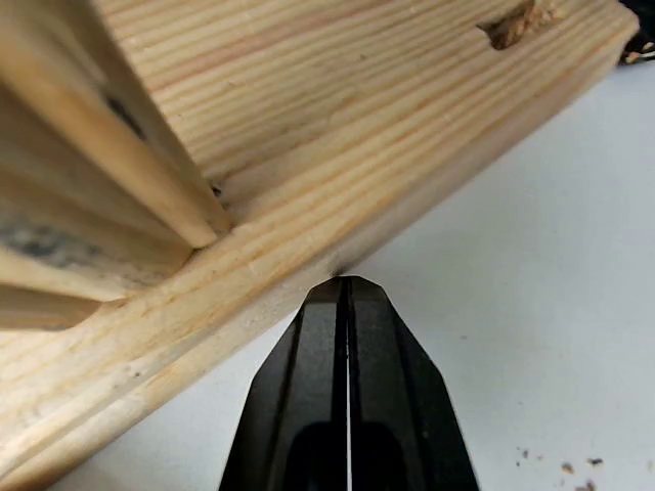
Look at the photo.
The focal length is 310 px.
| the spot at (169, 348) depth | 72 mm |
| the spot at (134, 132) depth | 49 mm |
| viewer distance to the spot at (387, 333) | 67 mm |
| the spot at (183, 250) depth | 74 mm |
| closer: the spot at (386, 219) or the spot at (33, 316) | The spot at (33, 316) |
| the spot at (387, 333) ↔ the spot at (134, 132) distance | 58 mm |
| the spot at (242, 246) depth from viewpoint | 78 mm |
